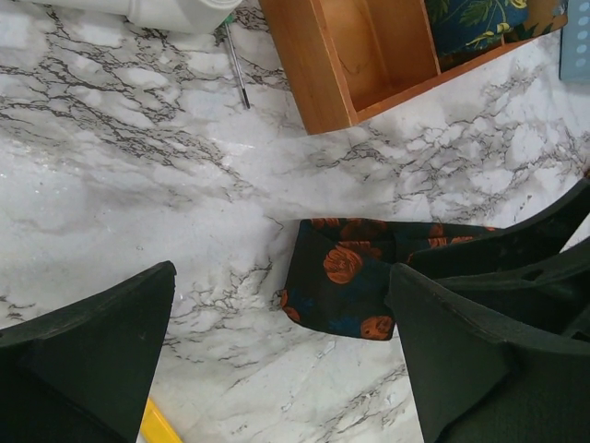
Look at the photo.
In the image, to move the wooden tray seen at [357, 57] to the yellow marker seen at [157, 429], is the direction down or up?
down

Suppose the gripper slides to the right. Is it moving away from the wooden tray seen at [357, 57]? (yes/no)
No

moving the gripper right: does that increase its distance from the yellow marker seen at [157, 429]? (yes/no)
Yes

